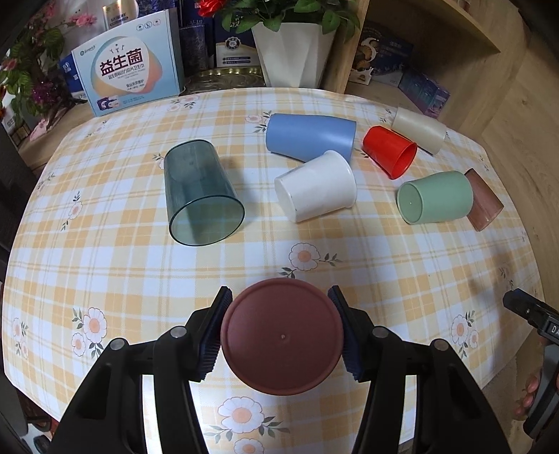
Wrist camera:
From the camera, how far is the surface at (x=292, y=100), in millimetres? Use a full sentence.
The surface at (x=292, y=100) lies at roughly 365 mm from the camera.
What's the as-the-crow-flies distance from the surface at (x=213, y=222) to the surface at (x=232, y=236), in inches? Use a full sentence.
Measured in 3D, the distance from the surface at (x=213, y=222) to the surface at (x=232, y=236) is 1.0 in.
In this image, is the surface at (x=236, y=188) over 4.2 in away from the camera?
yes
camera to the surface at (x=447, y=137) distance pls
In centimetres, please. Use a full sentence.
The depth of the surface at (x=447, y=137) is 42.7 cm.
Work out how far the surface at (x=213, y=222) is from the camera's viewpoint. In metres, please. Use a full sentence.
Looking through the camera, the surface at (x=213, y=222) is about 0.208 m away.
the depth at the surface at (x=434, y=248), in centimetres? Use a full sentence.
From the lens, the surface at (x=434, y=248) is about 23.9 cm away.
